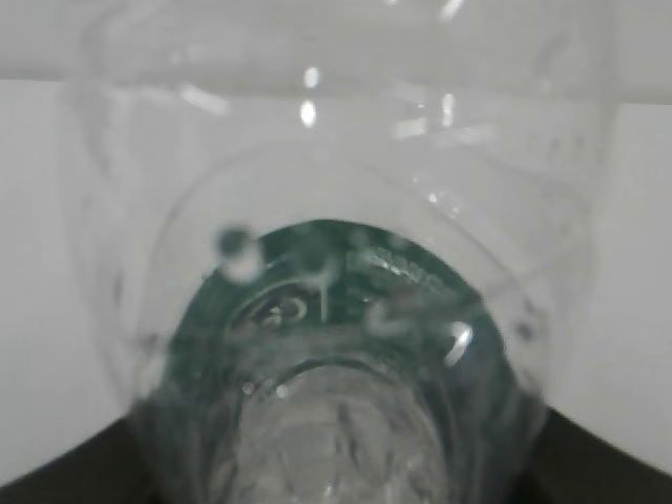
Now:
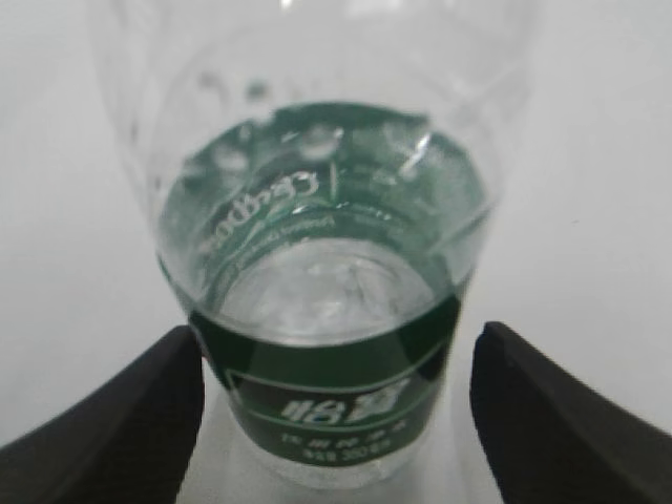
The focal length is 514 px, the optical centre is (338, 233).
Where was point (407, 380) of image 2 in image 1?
moved
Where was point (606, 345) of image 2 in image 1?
out of view
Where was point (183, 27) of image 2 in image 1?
[145, 185]
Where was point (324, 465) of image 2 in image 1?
out of view
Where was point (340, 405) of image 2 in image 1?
moved
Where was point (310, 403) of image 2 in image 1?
moved
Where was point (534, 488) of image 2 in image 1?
on the gripper
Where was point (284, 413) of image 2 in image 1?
out of view
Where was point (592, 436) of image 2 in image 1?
on the gripper
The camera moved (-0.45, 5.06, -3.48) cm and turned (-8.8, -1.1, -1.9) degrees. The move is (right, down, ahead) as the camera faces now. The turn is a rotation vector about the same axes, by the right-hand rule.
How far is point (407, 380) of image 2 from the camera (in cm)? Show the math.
Match in image 1: it moved, so can't triangulate
Estimated depth ≈ 9.4 cm
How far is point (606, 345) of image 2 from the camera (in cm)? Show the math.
Match in image 1: out of view, so can't triangulate
Estimated depth ≈ 16.4 cm
